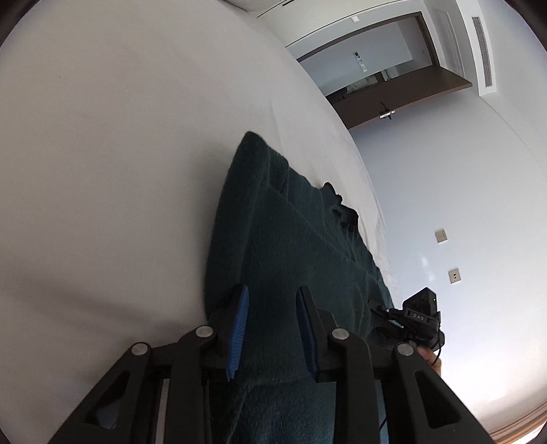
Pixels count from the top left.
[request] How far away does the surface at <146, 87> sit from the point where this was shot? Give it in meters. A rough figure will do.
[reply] Approx. 0.1 meters
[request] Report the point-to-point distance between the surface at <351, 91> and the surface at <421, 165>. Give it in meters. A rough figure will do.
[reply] Approx. 2.5 meters
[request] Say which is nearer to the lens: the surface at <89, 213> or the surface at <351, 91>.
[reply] The surface at <89, 213>
